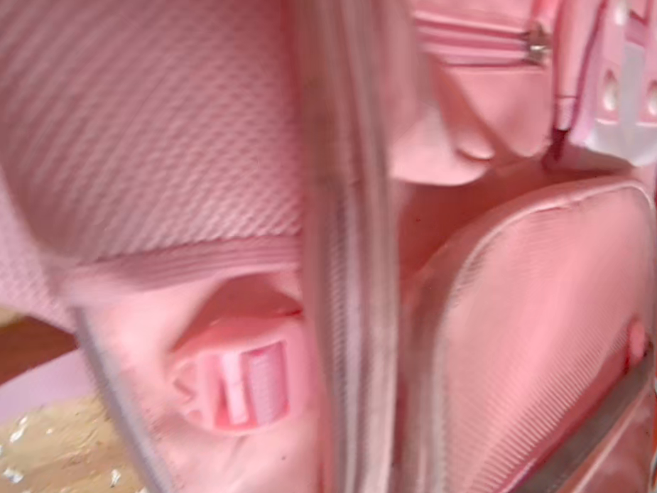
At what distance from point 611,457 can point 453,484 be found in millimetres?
113

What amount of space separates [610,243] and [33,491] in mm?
260

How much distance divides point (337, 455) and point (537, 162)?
4.92 inches

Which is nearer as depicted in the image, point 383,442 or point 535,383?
point 383,442

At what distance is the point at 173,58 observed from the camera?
98 mm

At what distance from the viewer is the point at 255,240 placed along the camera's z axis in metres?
0.116

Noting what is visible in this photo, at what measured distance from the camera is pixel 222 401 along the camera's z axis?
132mm

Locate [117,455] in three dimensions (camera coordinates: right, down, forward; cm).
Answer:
(-9.1, 8.5, 20.6)

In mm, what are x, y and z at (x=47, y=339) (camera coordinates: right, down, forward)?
(-97, 30, 166)

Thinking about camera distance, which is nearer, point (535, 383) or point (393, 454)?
point (393, 454)

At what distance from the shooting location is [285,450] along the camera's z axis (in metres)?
0.149

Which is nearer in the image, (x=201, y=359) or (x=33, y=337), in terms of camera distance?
(x=201, y=359)

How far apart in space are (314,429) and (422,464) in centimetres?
3.4

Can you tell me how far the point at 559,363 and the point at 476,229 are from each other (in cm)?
8.6

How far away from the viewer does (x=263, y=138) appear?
0.357ft

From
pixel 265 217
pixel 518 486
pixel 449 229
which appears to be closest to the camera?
pixel 265 217

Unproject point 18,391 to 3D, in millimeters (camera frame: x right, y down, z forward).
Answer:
(-107, 47, 166)

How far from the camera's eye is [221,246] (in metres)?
0.112

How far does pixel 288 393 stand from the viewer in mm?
137

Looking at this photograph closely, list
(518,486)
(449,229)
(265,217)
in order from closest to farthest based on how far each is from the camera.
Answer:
(265,217) < (449,229) < (518,486)

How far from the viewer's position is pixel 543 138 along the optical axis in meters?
0.182

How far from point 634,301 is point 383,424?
186 mm

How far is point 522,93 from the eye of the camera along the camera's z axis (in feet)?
0.558
